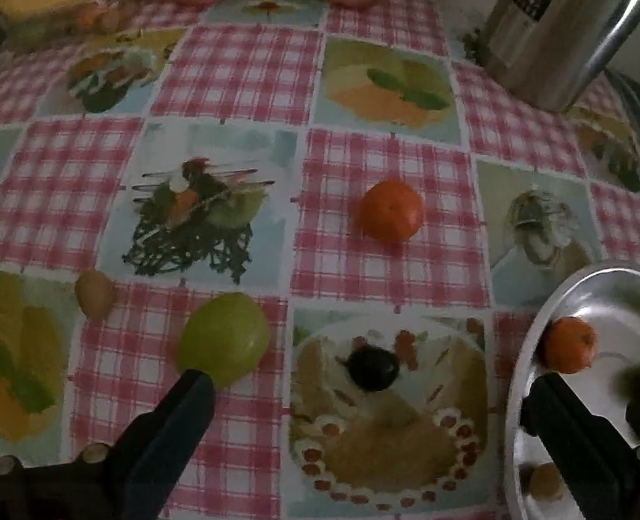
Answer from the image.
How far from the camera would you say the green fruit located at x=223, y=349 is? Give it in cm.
about 16.4 centimeters
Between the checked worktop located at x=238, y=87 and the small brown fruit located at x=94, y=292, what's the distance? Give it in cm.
about 18.1 centimeters
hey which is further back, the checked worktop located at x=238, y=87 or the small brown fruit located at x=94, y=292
the checked worktop
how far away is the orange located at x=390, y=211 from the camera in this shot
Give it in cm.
about 20.4 centimeters
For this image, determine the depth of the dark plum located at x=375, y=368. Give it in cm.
about 17.9 centimeters
